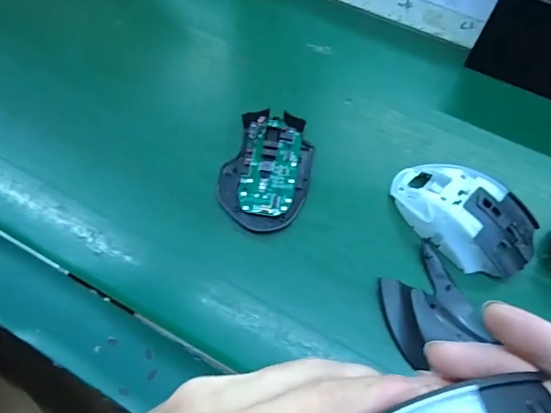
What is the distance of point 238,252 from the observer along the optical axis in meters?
0.34

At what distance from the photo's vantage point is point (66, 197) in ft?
1.18

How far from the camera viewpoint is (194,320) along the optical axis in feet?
1.05

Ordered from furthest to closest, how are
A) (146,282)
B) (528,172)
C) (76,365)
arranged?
(528,172), (146,282), (76,365)

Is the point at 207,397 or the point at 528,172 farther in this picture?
the point at 528,172

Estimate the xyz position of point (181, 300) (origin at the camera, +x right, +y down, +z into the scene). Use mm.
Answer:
(-70, 70, 326)

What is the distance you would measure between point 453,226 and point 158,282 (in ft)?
0.75

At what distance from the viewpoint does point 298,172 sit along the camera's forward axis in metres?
0.37

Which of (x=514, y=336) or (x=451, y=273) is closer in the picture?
(x=514, y=336)

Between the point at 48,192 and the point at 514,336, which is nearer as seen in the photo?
the point at 514,336

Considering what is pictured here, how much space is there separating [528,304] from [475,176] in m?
0.10

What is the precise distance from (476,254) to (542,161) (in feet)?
0.47

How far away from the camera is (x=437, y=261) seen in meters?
0.34

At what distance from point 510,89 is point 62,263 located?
1.496 feet

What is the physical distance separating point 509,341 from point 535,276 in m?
0.22

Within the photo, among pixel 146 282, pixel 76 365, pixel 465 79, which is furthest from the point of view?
pixel 465 79

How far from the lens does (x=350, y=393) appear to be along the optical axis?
146 millimetres

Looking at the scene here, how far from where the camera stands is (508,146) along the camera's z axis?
408mm

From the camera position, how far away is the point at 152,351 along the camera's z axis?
0.31 m

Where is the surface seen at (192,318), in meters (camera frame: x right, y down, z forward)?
(-0.061, 0.082, 0.321)

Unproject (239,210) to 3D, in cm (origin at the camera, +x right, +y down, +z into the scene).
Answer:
(-2.9, 0.3, 35.3)

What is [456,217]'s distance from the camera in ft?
1.09

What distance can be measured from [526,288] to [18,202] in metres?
0.41
